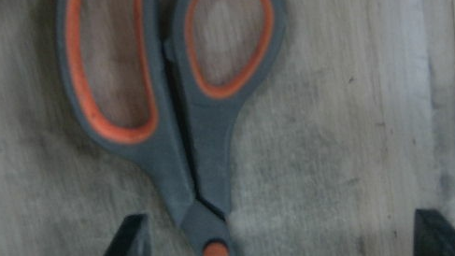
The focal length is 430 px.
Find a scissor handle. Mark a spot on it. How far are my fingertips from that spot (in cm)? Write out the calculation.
Where the fingertips would meet: pixel (279, 222), depth: about 16.0 cm
Scissor handle: pixel (152, 144), depth: about 15.3 cm
Forward = object depth - fingertip depth = 15.3 - 16.0 = -0.7 cm
Right of the fingertips: about -4.5 cm
Down from the fingertips: about -3.0 cm
Total distance = sqrt(forward^2 + right^2 + down^2) = sqrt((-0.7)^2 + (-4.5)^2 + (-3.0)^2) = 5.5 cm
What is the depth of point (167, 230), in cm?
16.9
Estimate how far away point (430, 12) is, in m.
0.139
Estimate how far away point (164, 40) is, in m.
0.151
